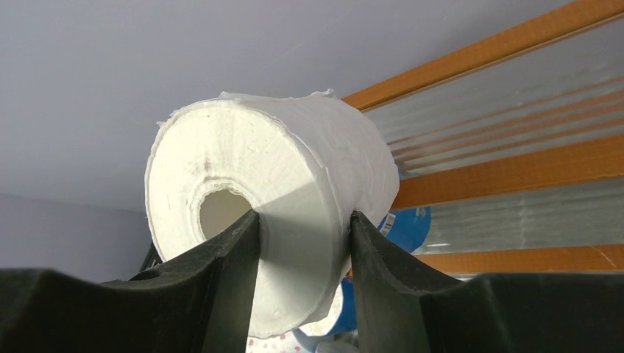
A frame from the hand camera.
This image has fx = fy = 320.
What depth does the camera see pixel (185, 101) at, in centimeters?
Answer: ~39.8 cm.
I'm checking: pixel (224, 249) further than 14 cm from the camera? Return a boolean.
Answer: False
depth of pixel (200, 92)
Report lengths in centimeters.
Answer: ~38.4 cm.
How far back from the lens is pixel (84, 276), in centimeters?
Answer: ~69.0 cm.
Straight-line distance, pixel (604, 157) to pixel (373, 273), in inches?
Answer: ~5.8 in.
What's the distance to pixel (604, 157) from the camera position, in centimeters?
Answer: ~15.4 cm.
